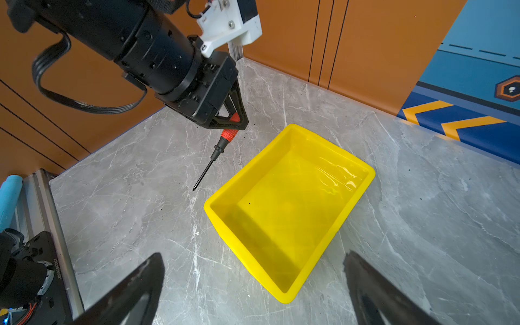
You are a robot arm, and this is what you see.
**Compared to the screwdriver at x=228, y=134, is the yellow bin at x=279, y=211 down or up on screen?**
down

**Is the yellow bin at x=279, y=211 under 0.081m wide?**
No

